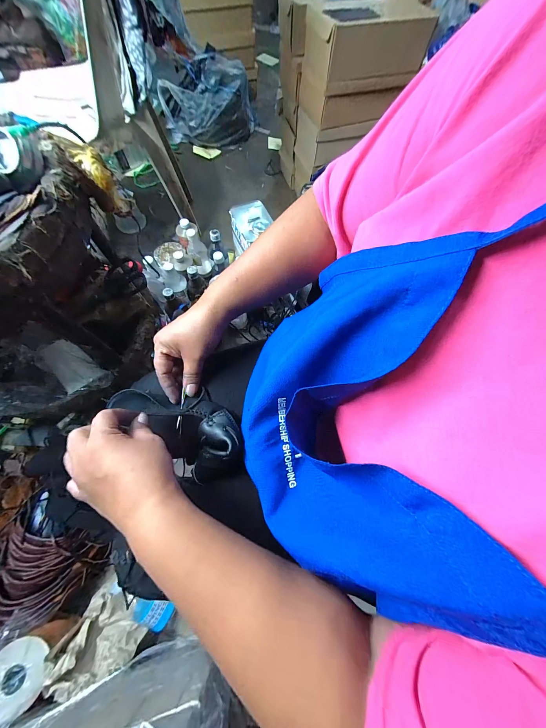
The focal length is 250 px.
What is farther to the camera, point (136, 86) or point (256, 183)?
point (256, 183)

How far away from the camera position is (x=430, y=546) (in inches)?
5.14

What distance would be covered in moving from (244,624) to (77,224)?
0.476 metres

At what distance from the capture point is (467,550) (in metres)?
0.118

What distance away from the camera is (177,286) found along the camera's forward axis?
2.619 feet

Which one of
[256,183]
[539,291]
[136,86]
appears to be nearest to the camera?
[539,291]

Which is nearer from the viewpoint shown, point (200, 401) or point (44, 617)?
point (200, 401)

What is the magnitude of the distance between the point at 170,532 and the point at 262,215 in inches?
32.74

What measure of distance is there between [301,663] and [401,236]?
27.7 centimetres

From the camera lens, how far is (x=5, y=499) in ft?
1.928

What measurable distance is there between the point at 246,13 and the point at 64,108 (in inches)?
45.00

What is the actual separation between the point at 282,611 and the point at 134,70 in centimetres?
103.5

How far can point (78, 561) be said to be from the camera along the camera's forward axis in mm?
566

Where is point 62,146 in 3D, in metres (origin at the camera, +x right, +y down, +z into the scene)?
(-0.288, -0.297, 0.342)

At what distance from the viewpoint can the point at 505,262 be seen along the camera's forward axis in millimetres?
128

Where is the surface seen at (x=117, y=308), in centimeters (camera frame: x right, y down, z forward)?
(-32.1, -11.4, 51.9)

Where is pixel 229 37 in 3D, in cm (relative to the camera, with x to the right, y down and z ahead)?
(-22.1, -165.3, 127.0)

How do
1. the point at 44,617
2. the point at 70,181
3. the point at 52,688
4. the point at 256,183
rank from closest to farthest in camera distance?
the point at 70,181 < the point at 52,688 < the point at 44,617 < the point at 256,183

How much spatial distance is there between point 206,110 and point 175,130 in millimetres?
164

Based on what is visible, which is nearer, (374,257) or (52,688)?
(374,257)

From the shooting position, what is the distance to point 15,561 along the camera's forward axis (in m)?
0.528

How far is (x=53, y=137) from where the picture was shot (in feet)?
1.107

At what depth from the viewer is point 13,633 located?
0.478 meters
